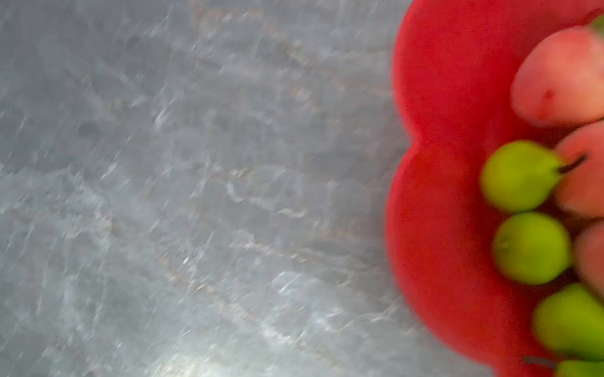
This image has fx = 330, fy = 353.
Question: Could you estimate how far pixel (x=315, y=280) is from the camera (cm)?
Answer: 17.8 cm

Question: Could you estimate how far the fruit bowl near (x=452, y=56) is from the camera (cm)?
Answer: 15.3 cm

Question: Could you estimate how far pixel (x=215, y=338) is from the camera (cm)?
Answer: 18.0 cm

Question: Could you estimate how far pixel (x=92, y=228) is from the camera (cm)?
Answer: 19.9 cm

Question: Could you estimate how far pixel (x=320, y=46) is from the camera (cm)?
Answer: 19.9 cm

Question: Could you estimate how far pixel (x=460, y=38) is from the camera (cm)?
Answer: 15.3 cm

